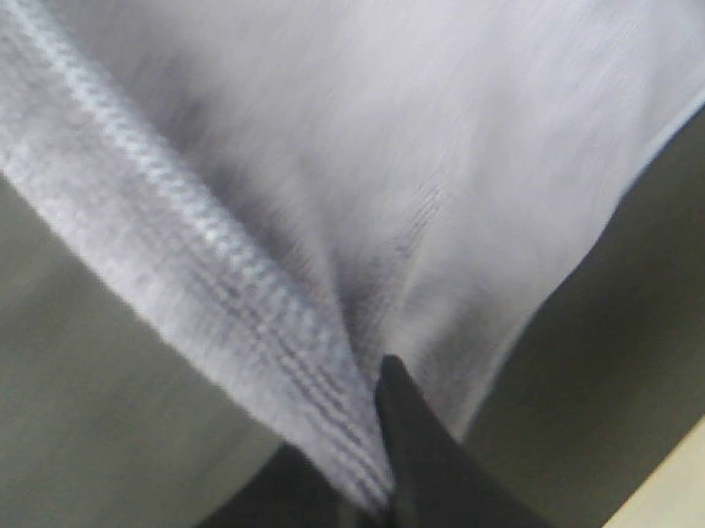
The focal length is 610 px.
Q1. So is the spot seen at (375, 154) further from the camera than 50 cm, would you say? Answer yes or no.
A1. No

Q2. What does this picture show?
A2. A blurry close-up shows a pale greyish cloth with a thick seam or hem, pinched together by dark gripper tips at the bottom, against a dark background.

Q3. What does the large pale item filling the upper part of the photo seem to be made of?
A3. Fabric

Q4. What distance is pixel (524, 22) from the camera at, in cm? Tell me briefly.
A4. Close to 26.7 cm.

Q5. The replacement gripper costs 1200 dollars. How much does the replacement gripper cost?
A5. 1200 dollars

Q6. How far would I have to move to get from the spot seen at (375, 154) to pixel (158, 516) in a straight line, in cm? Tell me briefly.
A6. Looks like 17.8 cm.

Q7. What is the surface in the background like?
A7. It is a plain, dark grey-green surface with a paler area at the bottom right corner.

